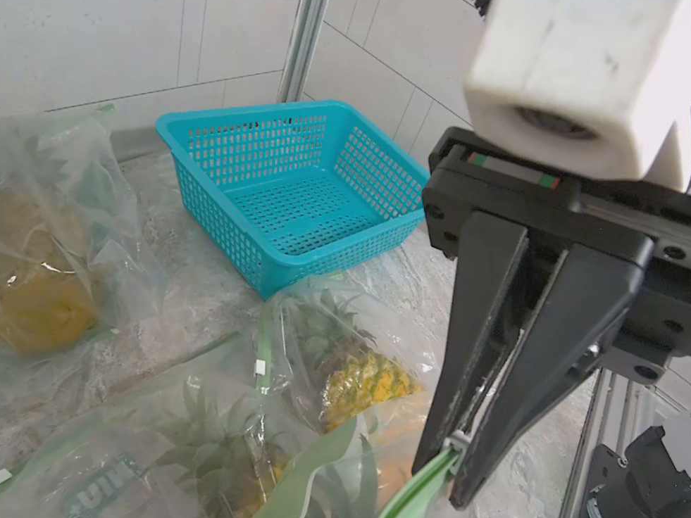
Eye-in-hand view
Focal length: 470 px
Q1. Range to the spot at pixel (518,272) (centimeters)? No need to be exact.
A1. 15 centimeters

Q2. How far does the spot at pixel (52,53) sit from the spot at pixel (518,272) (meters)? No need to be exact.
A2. 0.58 meters

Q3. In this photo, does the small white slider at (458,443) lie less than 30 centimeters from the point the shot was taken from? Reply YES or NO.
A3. YES

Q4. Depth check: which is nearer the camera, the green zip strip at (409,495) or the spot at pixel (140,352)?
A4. the green zip strip at (409,495)

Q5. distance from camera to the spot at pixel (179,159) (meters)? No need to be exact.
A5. 0.55 meters

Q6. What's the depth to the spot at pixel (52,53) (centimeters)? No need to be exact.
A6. 55 centimeters

